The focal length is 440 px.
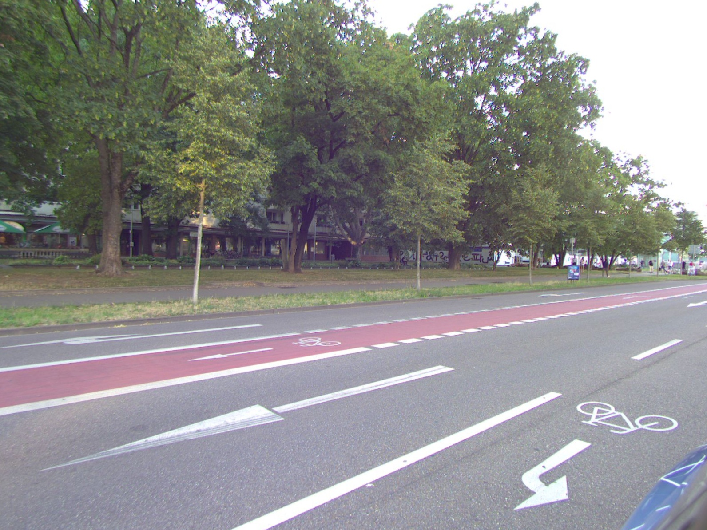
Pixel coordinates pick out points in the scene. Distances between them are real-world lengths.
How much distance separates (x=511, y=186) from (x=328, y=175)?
51.2 ft

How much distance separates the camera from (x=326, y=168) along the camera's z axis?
1698 cm

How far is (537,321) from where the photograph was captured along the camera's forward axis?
1123 cm

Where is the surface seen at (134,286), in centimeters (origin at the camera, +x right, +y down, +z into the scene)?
(-769, 74, 1492)

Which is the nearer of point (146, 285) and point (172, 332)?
point (172, 332)

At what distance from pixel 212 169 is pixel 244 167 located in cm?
96

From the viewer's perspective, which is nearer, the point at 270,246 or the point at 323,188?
the point at 323,188

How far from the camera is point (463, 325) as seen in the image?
10.2 meters

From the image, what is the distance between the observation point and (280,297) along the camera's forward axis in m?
14.9

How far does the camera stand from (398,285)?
21.9m

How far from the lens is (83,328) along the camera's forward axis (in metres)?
8.77

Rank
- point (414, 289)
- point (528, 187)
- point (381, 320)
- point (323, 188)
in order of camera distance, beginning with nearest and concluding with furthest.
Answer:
point (381, 320) < point (323, 188) < point (414, 289) < point (528, 187)

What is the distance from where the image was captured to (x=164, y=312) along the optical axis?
34.3 feet

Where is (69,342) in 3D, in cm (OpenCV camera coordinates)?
(-499, 131, 743)

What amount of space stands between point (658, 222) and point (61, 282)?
4292cm

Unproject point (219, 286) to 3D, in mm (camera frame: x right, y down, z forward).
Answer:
(-5363, 829, 17186)

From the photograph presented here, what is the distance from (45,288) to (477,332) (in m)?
12.8

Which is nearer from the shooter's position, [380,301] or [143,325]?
[143,325]

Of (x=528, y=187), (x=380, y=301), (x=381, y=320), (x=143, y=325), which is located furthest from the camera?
(x=528, y=187)

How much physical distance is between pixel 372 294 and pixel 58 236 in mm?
33908

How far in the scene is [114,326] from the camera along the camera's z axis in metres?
9.07

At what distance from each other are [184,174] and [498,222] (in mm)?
24160

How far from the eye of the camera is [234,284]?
18450 mm
